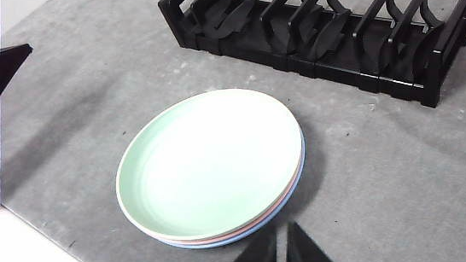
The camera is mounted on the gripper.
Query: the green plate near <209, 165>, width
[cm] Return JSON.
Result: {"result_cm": 20.2}
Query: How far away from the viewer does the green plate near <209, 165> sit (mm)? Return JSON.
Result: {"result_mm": 443}
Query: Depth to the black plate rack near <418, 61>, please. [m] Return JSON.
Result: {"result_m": 0.446}
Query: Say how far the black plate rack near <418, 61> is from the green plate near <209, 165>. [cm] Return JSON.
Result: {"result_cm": 27.0}
